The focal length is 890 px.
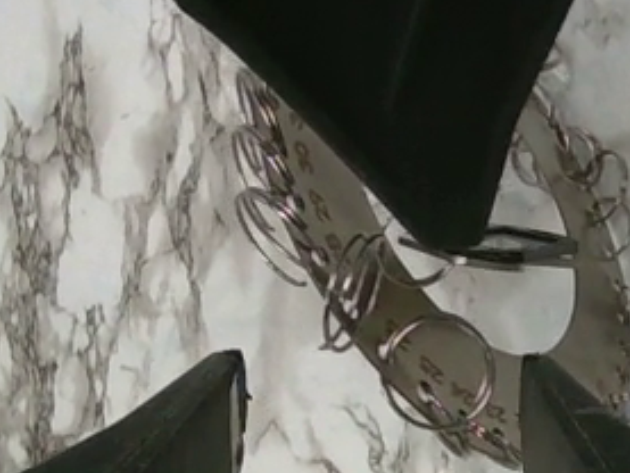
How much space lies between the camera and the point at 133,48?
388 mm

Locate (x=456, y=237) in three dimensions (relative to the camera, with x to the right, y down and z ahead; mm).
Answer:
(26, 0, 163)

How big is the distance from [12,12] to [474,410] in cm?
33.6

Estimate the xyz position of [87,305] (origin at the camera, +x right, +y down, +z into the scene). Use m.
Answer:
(-0.100, 0.031, 0.411)

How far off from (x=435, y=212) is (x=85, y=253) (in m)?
0.282

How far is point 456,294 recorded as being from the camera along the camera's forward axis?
12.05 inches

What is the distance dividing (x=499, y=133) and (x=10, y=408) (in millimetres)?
359

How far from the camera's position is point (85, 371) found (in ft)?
1.359

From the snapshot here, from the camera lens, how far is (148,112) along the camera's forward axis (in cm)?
38.5

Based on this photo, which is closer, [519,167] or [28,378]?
[519,167]

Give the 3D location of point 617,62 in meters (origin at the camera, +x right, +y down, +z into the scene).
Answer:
(0.094, -0.054, 0.270)

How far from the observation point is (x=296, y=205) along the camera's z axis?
6.91 inches

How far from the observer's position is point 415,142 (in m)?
0.148

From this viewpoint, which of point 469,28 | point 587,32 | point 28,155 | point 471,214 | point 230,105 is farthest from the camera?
point 28,155

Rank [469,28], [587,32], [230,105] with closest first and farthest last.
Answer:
[469,28]
[587,32]
[230,105]

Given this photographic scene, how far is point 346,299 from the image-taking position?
17.4cm

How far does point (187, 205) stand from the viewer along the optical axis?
37.5cm

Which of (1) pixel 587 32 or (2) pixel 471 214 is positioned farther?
(1) pixel 587 32

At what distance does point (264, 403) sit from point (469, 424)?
18.5 centimetres

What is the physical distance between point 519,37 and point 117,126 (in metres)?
0.282

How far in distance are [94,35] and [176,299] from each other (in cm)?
12.1

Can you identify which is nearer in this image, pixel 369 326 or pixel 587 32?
pixel 369 326

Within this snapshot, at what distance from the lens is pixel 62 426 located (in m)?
0.425
